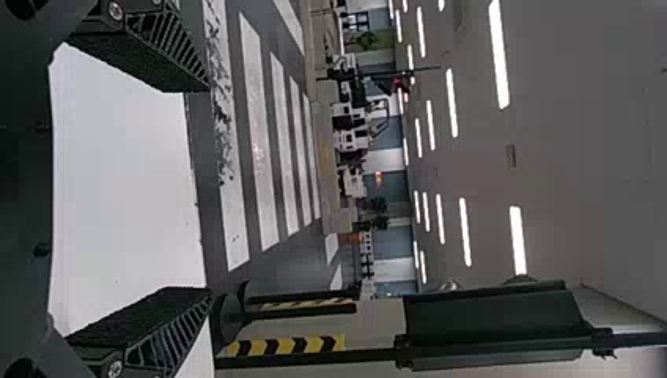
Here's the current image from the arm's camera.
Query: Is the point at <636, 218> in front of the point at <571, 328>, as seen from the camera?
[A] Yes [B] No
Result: B
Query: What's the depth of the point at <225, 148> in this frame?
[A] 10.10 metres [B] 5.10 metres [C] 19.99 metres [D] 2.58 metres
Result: D
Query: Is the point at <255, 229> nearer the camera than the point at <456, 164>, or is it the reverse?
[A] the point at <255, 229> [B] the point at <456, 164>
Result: A
